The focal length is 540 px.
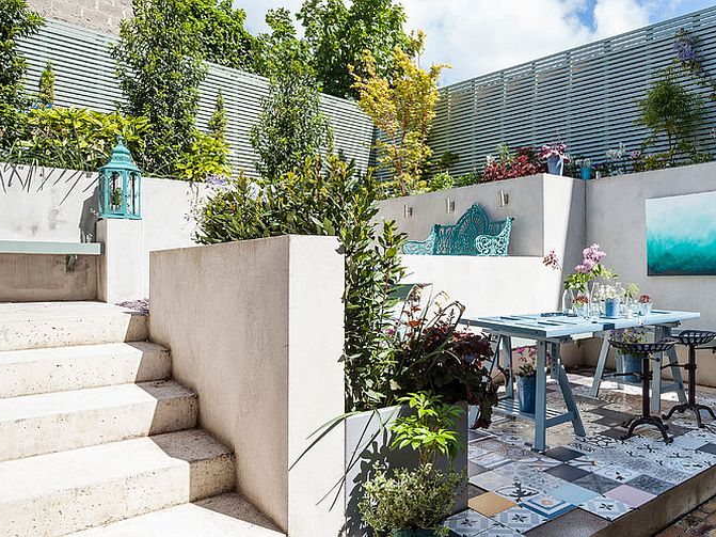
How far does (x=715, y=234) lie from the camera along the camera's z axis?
571cm

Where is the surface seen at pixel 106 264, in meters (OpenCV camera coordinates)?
(-2.29, -0.04, 4.90)

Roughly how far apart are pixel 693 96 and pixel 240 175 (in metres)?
6.83

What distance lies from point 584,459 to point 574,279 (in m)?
1.61

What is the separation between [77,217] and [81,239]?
0.22 metres

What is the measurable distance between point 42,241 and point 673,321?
18.8ft

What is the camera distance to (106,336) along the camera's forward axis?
361 cm

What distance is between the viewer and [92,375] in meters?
3.10

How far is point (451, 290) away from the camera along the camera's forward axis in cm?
556

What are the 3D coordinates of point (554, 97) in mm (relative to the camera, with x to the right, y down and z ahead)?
(3243, -2816, 8806)

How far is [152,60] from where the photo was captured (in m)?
6.30

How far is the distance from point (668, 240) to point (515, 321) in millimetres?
2881

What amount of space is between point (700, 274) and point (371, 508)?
5.16 metres

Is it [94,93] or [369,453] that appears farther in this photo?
[94,93]

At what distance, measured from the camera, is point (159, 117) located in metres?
6.28

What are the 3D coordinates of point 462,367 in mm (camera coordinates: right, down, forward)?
(520, 493, 2653)

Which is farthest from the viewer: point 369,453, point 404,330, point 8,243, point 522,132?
point 522,132

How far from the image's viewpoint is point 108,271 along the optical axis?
191 inches

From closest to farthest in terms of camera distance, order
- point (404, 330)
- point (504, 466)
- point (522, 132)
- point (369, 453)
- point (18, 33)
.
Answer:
1. point (369, 453)
2. point (404, 330)
3. point (504, 466)
4. point (18, 33)
5. point (522, 132)

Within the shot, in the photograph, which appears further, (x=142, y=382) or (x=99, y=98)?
(x=99, y=98)

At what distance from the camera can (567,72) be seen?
28.4 feet

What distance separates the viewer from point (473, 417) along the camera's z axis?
3.82 metres

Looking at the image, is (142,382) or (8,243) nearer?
(142,382)
